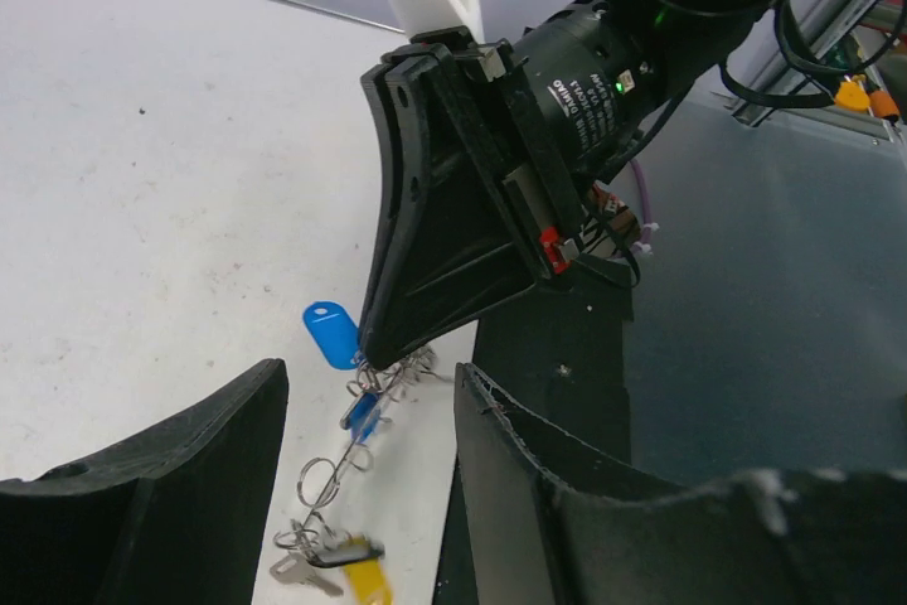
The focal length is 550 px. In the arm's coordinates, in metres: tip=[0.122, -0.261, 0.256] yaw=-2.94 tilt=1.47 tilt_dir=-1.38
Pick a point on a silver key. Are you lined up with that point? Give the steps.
Silver key: pixel (291, 570)
Spot straight below the gripper: (320, 543)
Offset right in the picture ≈ -0.017 m
Offset up in the picture ≈ -0.017 m
Picture right, in the arm's axes = (cos(yaw), sin(yaw)) = (cos(-2.94), sin(-2.94)) = (-0.980, -0.200)
Picture up, in the arm's axes = (-sin(yaw), cos(yaw)) = (0.200, -0.980)
Move = offset right × picture right + offset up × picture up = -0.017 × (-0.980, -0.200) + (-0.017) × (0.200, -0.980) = (0.013, 0.020) m
Goal = tip + move = (0.122, -0.261) + (0.013, 0.020) = (0.135, -0.241) m
Length of the move = √(0.013² + 0.020²) = 0.024 m
Lined up (within 0.02 m)? 0.024 ≥ 0.02, so no
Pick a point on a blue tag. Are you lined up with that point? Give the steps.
Blue tag: pixel (333, 328)
Spot straight below the gripper: (320, 543)
Offset right in the picture ≈ -0.008 m, after correcting for the viewing angle (in raw pixels, the point is right of the landing spot)
Offset up in the picture ≈ 0.063 m
Picture right, in the arm's axes = (cos(yaw), sin(yaw)) = (cos(-2.94), sin(-2.94)) = (-0.980, -0.200)
Picture up, in the arm's axes = (-sin(yaw), cos(yaw)) = (0.200, -0.980)
Move = offset right × picture right + offset up × picture up = -0.008 × (-0.980, -0.200) + 0.063 × (0.200, -0.980) = (0.020, -0.060) m
Goal = tip + move = (0.122, -0.261) + (0.020, -0.060) = (0.142, -0.321) m
Length of the move = √(0.020² + (-0.060)²) = 0.063 m
Lined up (within 0.02 m)? 0.063 ≥ 0.02, so no
